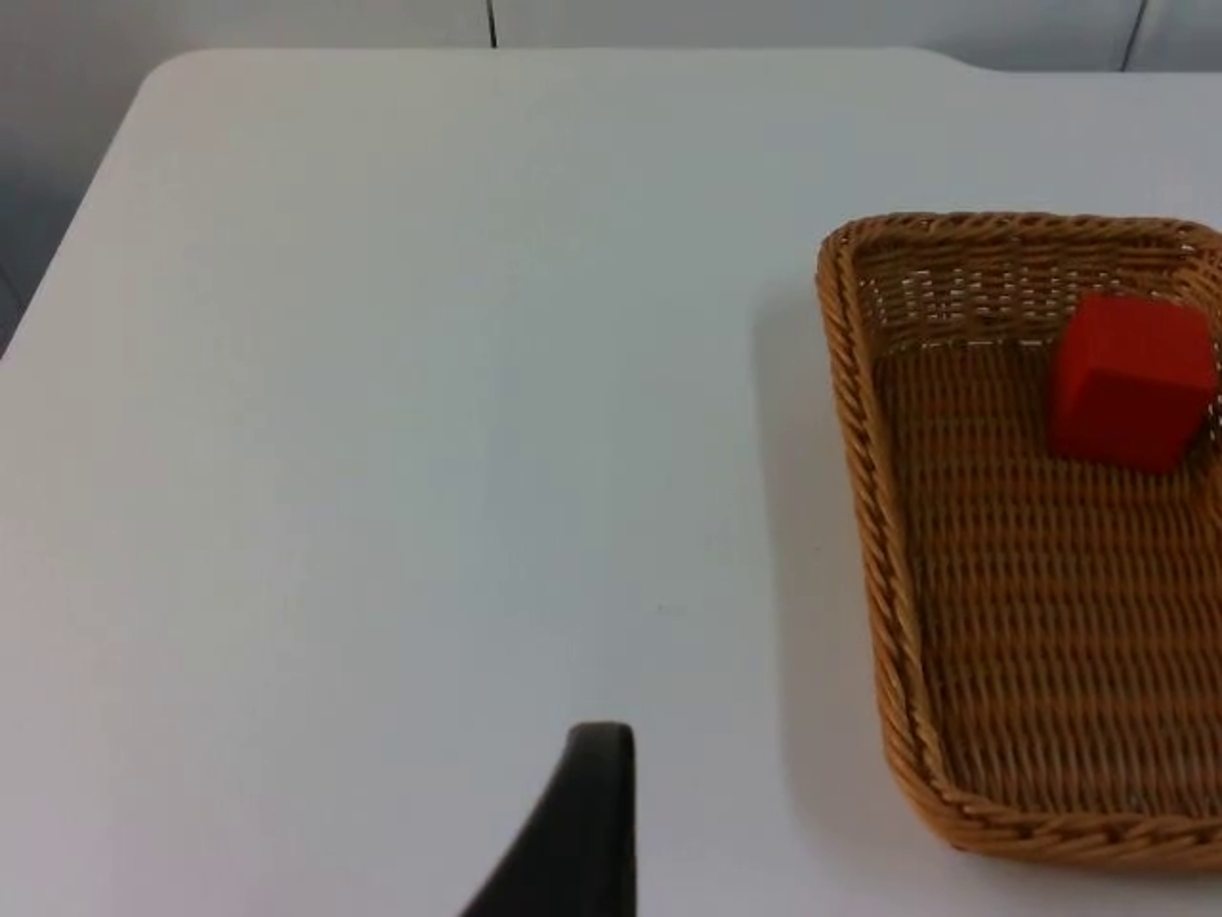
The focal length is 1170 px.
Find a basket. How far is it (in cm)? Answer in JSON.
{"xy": [1045, 591], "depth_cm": 45.9}
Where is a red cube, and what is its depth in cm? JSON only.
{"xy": [1135, 373], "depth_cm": 46.1}
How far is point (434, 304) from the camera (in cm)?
58.8
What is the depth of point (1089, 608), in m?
0.453
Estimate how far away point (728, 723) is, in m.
0.437
